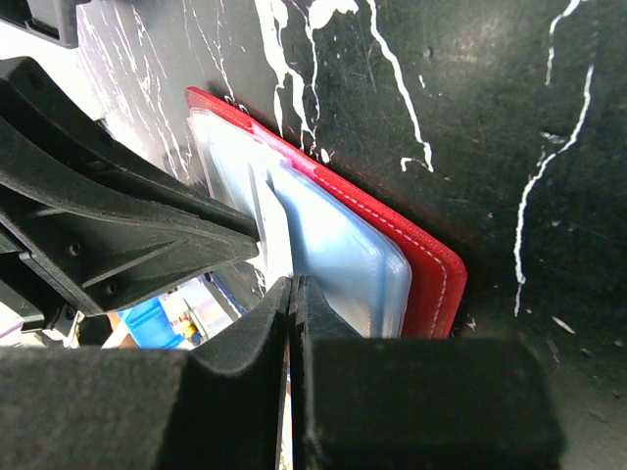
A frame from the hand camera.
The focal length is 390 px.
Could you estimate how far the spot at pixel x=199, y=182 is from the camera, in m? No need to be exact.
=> 0.27 meters
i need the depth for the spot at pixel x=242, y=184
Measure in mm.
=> 176 millimeters
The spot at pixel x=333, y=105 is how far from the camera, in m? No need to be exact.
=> 0.11 meters
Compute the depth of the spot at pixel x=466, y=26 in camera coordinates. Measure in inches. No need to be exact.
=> 3 inches
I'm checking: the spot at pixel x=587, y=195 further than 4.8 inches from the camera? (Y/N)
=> N
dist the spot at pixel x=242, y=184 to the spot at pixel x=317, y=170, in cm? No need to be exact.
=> 6 centimeters
